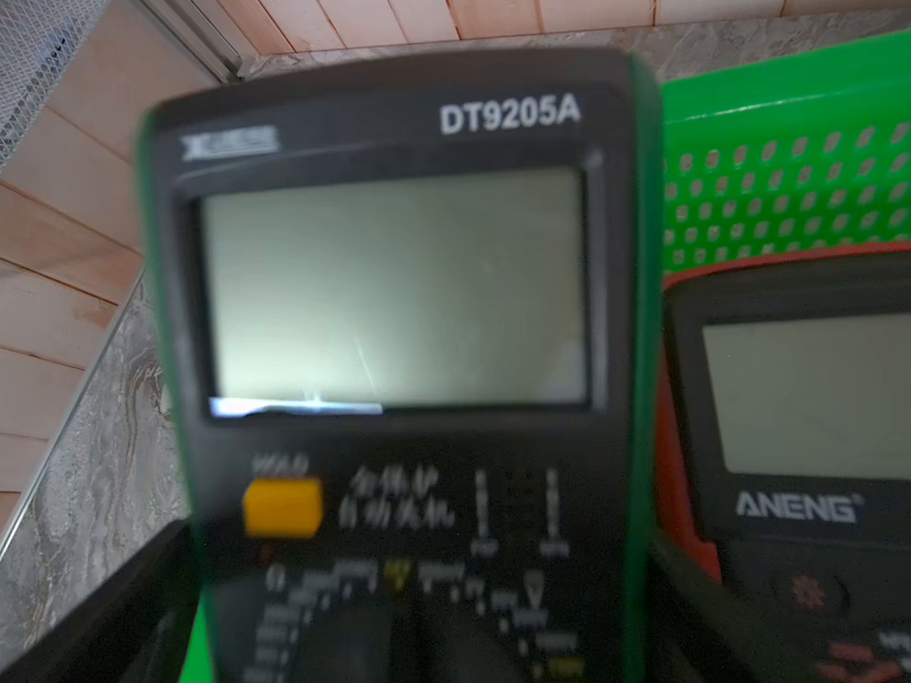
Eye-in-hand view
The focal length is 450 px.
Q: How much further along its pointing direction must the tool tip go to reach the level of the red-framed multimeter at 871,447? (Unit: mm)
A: 11
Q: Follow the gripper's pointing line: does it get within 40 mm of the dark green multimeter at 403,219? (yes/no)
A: No
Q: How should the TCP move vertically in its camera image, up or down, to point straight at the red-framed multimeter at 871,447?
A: up
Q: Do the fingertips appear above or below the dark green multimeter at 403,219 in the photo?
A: Below
